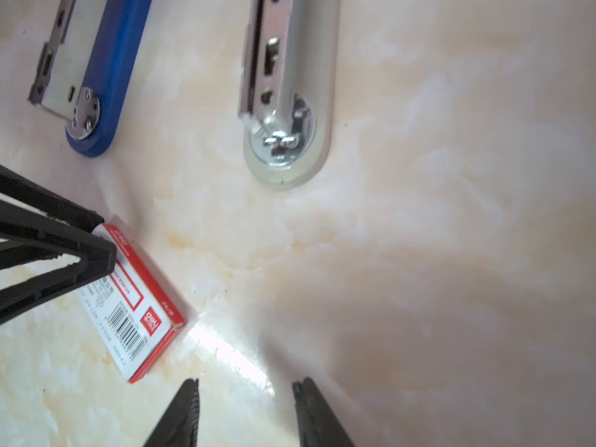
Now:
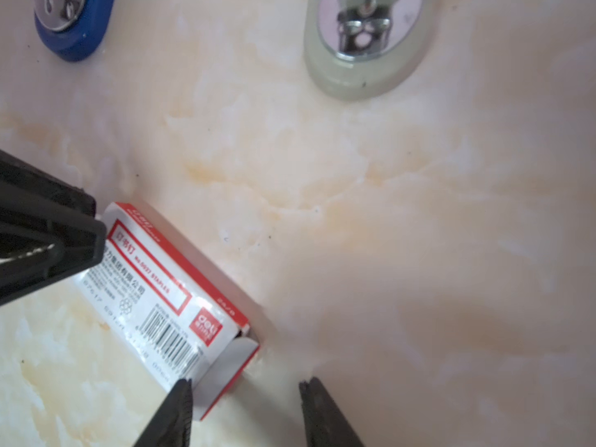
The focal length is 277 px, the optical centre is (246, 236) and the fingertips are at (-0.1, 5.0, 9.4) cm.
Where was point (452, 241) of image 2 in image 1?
[356, 296]
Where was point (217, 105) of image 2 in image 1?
[188, 191]
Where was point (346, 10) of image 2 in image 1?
[266, 129]
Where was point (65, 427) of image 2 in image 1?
out of view
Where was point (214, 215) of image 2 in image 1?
[187, 273]
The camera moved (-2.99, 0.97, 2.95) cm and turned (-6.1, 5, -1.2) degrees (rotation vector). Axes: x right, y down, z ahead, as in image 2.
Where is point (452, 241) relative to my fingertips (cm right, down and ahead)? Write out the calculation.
Match in image 1: (356, 296)
Lens distortion: small
Corrected for the turn = (356, 296) rotated by (6.1, -5, 1.2) degrees = (326, 266)
Parallax in x = 326 − 452 = -126 px
Pixels from centre = 326 − 246 = 80 px
Depth = (focal length × move right − pixels from centre × move ahead) / parallax = (277 × (-2.99) − 80 × 2.95) / (-126) = (-828.23 − 236) / (-126) = -1064.23 / (-126) = 8.4 cm
Right of the camera = (x − centre x) × depth / focal length = (452 − 246) × 8.4 / 277 = 6.2 cm
Down from the camera = (y − centre y) × depth / focal length = (241 − 236) × 8.4 / 277 = 0.2 cm
Offset = (right, down, depth) − fingertips = (6.2, 0.2, 8.4) − (-0.1, 5.0, 9.4) = (6.3, -4.8, -1.0) cm
Would the fingertips close on that exact spot? no
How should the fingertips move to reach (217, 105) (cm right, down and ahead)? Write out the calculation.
Match in image 1: (188, 191)
Lens distortion: small
Corrected for the turn = (188, 191) rotated by (6.1, -5, 1.2) degrees = (162, 157)
Parallax in x = 162 − 217 = -55 px
Pixels from centre = 162 − 246 = -84 px
Depth = (focal length × move right − pixels from centre × move ahead) / parallax = (277 × (-2.99) − (-84) × 2.95) / (-55) = (-828.23 − (-247.8)) / (-55) = -580.43 / (-55) = 10.6 cm
Right of the camera ≈ -1.1 cm
Down from the camera ≈ -4.7 cm
Offset = (right, down, depth) − fingertips = (-1.1, -4.7, 10.6) − (-0.1, 5.0, 9.4) = (-1.0, -9.7, 1.2) cm
Would the fingertips close on that exact spot? no
